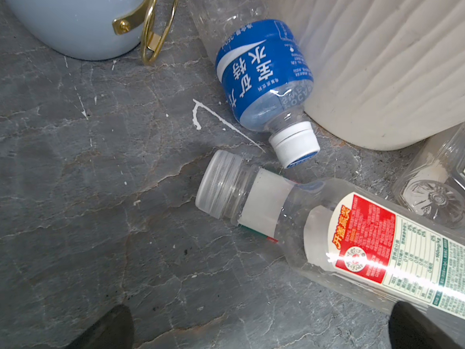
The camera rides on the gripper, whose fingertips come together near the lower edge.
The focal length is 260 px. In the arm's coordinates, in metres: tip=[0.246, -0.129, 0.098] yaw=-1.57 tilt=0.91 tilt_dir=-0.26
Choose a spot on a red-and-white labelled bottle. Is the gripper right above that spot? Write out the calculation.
Red-and-white labelled bottle: pixel (412, 250)
Going straight down, the gripper lands at: (218, 309)
Error right in the image ≈ 0.101 m
Error up in the image ≈ 0.030 m
Image right, in the arm's axes = (cos(yaw), sin(yaw)) = (cos(-1.57), sin(-1.57)) = (0.001, -1.000)
Image up, in the arm's axes = (-sin(yaw), cos(yaw)) = (1.000, 0.001)
Move = error right × image right + error up × image up = 0.101 × (0.001, -1.000) + 0.030 × (1.000, 0.001) = (0.030, -0.101) m
Target = tip + move = (0.246, -0.129) + (0.030, -0.101) = (0.276, -0.230) m
Distance to move = √(0.030² + (-0.101)²) = 0.105 m
Lined up (within 0.02 m)? 0.105 ≥ 0.02, so no
